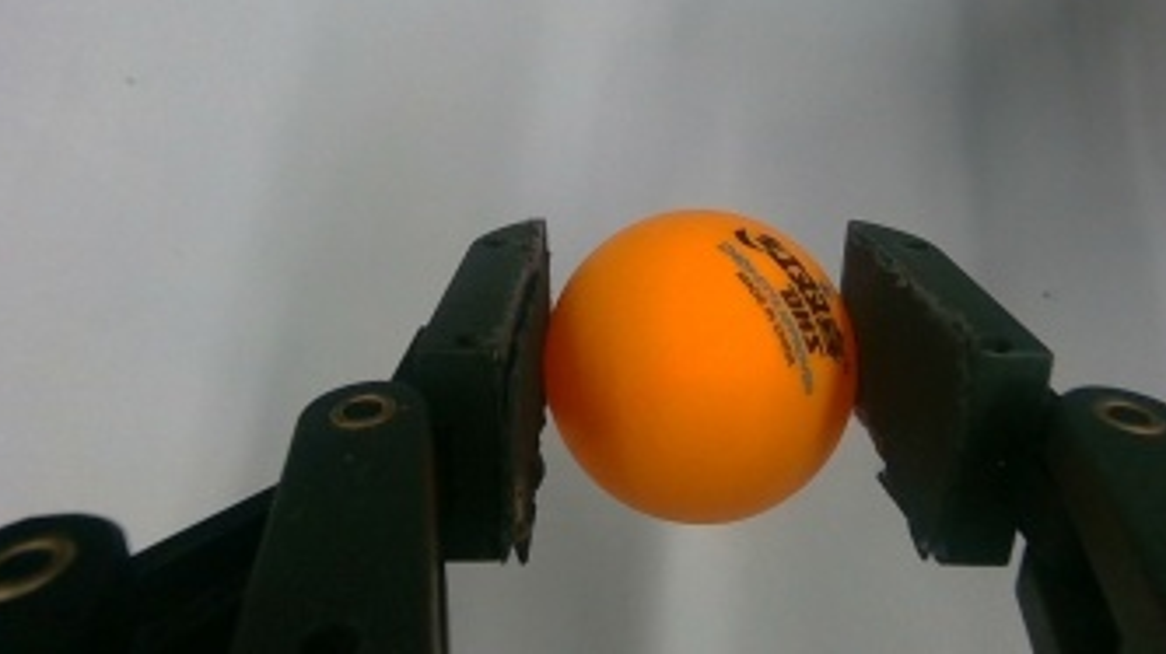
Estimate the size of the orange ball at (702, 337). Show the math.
True size ≈ 3.3 cm
Endpoints: (702, 211), (702, 522)
Size in pixels = 522 - 211 = 311 px
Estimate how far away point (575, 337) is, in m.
0.082
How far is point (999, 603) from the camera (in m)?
0.162
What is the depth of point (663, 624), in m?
0.167
